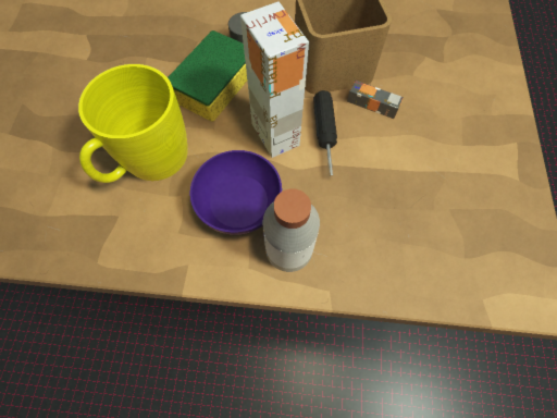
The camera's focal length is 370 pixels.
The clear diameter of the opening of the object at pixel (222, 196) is 9.3 centimeters.
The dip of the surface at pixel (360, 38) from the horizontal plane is 90 degrees.
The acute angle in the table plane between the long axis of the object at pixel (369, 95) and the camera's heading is 64 degrees.
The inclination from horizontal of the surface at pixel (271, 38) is 0 degrees.
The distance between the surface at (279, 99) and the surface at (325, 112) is 10.5 centimeters.
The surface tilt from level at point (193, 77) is 0 degrees.
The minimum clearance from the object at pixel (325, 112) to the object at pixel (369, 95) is 2.1 centimeters.
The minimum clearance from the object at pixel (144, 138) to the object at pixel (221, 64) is 2.9 centimeters.
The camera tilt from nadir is 24 degrees.
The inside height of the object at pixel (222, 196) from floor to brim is 2.9 centimeters.
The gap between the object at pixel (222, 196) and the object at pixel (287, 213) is 0.5 centimeters.
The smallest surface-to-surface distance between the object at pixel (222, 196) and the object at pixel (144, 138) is 3.0 centimeters.
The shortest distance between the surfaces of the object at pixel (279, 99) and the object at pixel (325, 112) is 2.1 centimeters.
